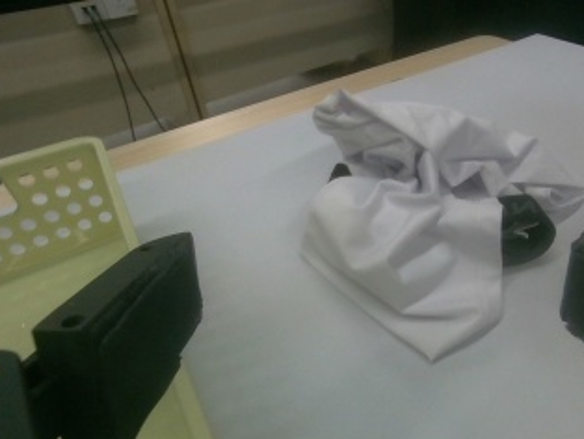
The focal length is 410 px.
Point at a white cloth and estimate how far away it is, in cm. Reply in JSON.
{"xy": [402, 244], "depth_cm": 24.3}
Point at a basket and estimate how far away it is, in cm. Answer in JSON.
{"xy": [23, 257], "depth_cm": 29.1}
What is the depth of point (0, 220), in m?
0.273
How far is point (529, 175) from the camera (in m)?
0.309
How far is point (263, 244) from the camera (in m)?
0.310
